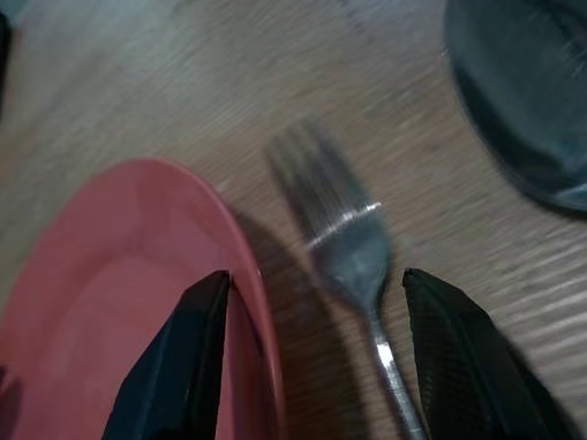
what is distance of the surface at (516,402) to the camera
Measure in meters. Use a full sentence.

The range from the camera to the surface at (516,402) is 0.069 meters.

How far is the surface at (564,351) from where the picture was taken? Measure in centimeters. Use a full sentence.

The surface at (564,351) has a depth from the camera of 9.6 centimeters.

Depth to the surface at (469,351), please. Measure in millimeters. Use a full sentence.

Looking through the camera, the surface at (469,351) is about 76 millimeters away.

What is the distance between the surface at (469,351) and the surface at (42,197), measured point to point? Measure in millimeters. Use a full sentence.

The surface at (42,197) lies at a distance from the surface at (469,351) of about 291 millimeters.

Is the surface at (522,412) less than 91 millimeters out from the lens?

Yes

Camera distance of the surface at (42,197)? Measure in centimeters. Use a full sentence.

The camera is separated from the surface at (42,197) by 29.3 centimeters.

